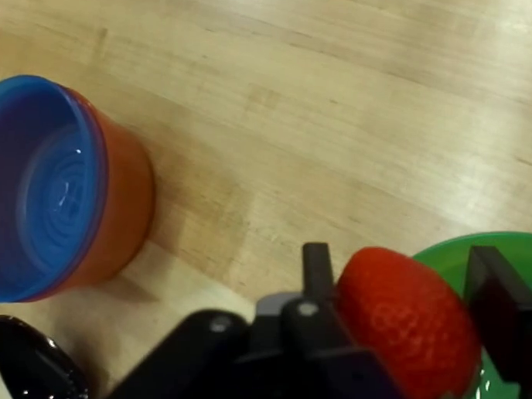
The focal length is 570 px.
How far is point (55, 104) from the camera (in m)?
0.309
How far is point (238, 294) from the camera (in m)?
0.294
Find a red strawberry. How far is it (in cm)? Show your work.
Position in the image: (399, 305)
Endpoints: (352, 257), (468, 386)
Span in pixels = √((468 − 352)² + (386 − 257)²) = 173 px
Real span ≈ 4.7 cm
Distance from the camera = focal length × real span / span in pixels = 570 × 4.7 / 173 = 15.5 cm
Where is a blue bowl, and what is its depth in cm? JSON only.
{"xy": [21, 182], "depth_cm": 34.6}
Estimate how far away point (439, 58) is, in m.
0.262
